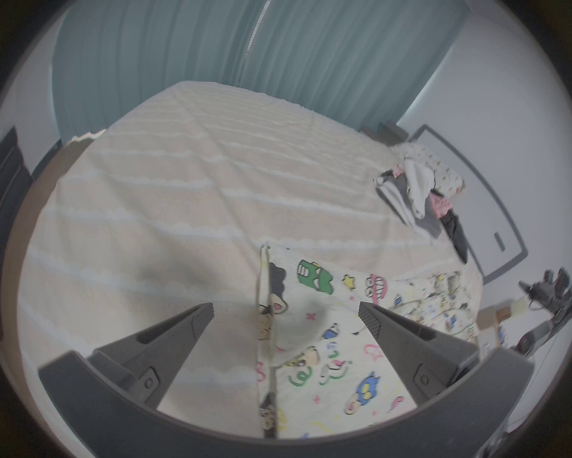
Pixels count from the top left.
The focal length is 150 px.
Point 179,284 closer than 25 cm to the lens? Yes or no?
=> yes
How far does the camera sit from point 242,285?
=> 15.1 cm
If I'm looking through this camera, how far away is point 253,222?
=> 20.2 cm
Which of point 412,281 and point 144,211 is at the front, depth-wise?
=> point 144,211
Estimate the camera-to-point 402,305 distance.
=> 19.5 cm
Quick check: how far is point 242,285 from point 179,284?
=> 6.4 cm
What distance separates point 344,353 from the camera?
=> 12.0 cm
